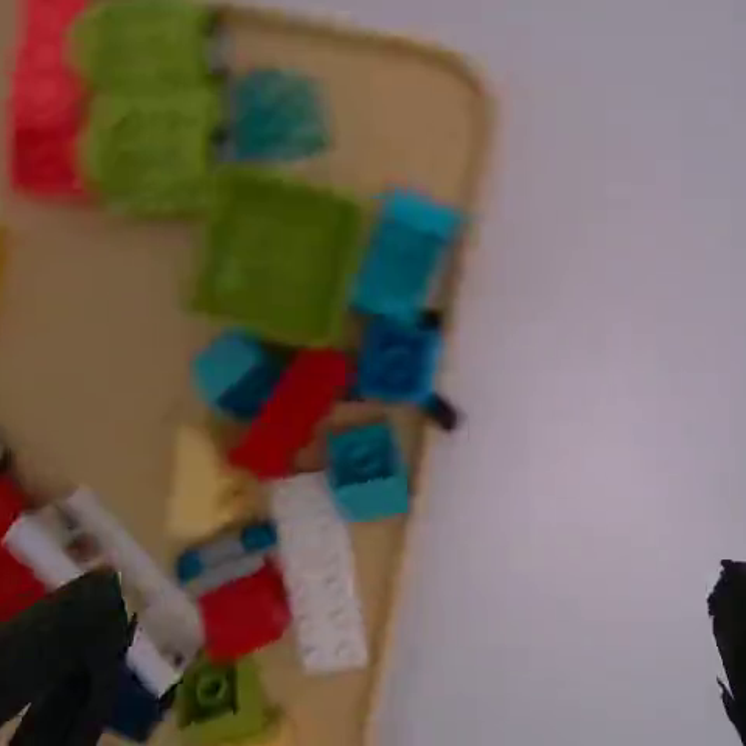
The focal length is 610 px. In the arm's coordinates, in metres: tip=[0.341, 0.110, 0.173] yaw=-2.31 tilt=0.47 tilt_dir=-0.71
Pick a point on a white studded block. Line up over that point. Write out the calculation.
White studded block: at (316, 543)
Spot straight below the gripper: (429, 454)
Error right in the picture ~ -0.054 m
Error up in the picture ~ -0.041 m
Picture right, in the arm's axes = (cos(yaw), sin(yaw)) = (cos(-2.31), sin(-2.31)) = (-0.674, -0.739)
Picture up, in the arm's axes = (-sin(yaw), cos(yaw)) = (0.739, -0.674)
Move = error right * picture right + error up * picture up = -0.054 * (-0.674, -0.739) + (-0.041) * (0.739, -0.674) = (0.006, 0.068) m
New position = tip + move = (0.341, 0.110) + (0.006, 0.068) = (0.347, 0.178) m
Distance to move = sqrt(0.006**2 + 0.068**2) = 0.068 m
Lined up already (within 0.02 m)? 0.068 >= 0.02, so no
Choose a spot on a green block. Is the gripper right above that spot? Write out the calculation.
Green block: at (280, 257)
Spot straight below the gripper: (429, 454)
Error right in the picture ~ -0.064 m
Error up in the picture ~ 0.089 m
Picture right, in the arm's axes = (cos(yaw), sin(yaw)) = (cos(-2.31), sin(-2.31)) = (-0.674, -0.739)
Picture up, in the arm's axes = (-sin(yaw), cos(yaw)) = (0.739, -0.674)
Move = error right * picture right + error up * picture up = -0.064 * (-0.674, -0.739) + 0.089 * (0.739, -0.674) = (0.109, -0.013) m
New position = tip + move = (0.341, 0.110) + (0.109, -0.013) = (0.450, 0.097) m
Distance to move = sqrt(0.109**2 + (-0.013)**2) = 0.110 m
Lined up (within 0.02 m)? 0.110 >= 0.02, so no
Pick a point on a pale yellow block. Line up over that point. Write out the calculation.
Pale yellow block: at (209, 498)
Spot straight below the gripper: (429, 454)
Error right in the picture ~ -0.097 m
Error up in the picture ~ -0.015 m
Picture right, in the arm's axes = (cos(yaw), sin(yaw)) = (cos(-2.31), sin(-2.31)) = (-0.674, -0.739)
Picture up, in the arm's axes = (-sin(yaw), cos(yaw)) = (0.739, -0.674)
Move = error right * picture right + error up * picture up = -0.097 * (-0.674, -0.739) + (-0.015) * (0.739, -0.674) = (0.054, 0.082) m
New position = tip + move = (0.341, 0.110) + (0.054, 0.082) = (0.395, 0.192) m
Distance to move = sqrt(0.054**2 + 0.082**2) = 0.098 m
Lined up already (within 0.02 m)? 0.098 >= 0.02, so no
